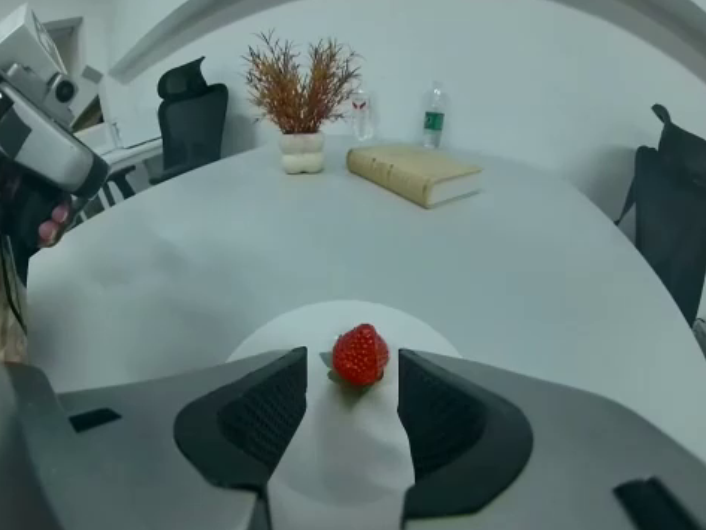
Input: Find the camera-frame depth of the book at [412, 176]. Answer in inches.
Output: about 12.7 inches
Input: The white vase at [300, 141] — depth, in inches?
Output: about 16.1 inches
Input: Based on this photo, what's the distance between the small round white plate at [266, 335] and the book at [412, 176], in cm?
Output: about 28.5 centimeters
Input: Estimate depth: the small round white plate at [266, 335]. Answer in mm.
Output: about 140 millimeters
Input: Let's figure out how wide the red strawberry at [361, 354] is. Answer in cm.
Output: about 3.2 centimeters
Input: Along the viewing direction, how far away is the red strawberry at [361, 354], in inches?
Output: about 4.5 inches
